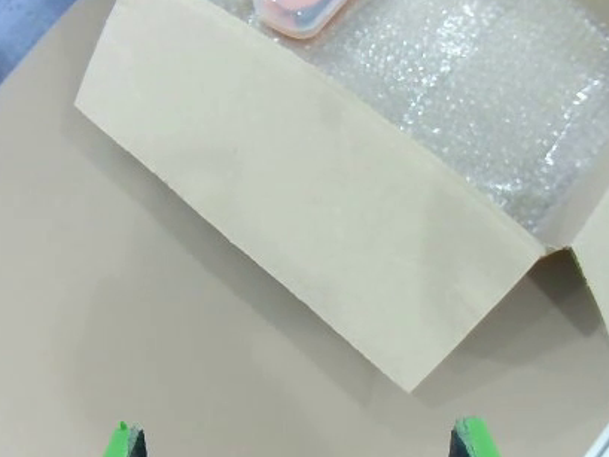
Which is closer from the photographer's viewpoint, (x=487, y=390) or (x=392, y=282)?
(x=392, y=282)

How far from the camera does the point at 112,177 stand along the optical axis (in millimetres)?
425

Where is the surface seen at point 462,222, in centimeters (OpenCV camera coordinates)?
(9.1, -0.5, 30.5)

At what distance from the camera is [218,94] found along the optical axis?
0.35 meters

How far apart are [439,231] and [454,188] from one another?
0.090ft

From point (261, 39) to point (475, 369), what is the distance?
0.27 meters

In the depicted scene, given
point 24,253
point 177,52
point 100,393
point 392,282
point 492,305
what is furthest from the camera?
point 24,253

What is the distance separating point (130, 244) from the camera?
0.41 meters

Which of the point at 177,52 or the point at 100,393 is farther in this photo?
the point at 100,393

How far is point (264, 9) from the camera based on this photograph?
0.42 meters

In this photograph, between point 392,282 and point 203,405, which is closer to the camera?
point 392,282

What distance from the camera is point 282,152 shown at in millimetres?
342

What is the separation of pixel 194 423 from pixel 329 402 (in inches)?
4.04

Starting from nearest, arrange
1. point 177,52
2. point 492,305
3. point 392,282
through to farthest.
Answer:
1. point 492,305
2. point 392,282
3. point 177,52

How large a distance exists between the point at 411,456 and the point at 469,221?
0.591 ft

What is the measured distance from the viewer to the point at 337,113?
1.053ft

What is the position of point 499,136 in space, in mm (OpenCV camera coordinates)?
(152, -74, 402)

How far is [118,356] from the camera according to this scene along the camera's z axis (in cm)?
39.2

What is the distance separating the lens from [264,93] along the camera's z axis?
0.34 meters

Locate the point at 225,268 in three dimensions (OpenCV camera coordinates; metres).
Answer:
(-0.059, 0.030, 0.402)

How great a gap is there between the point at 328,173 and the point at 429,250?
0.254ft

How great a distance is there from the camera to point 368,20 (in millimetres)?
432

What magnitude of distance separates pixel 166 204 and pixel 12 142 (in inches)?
6.74
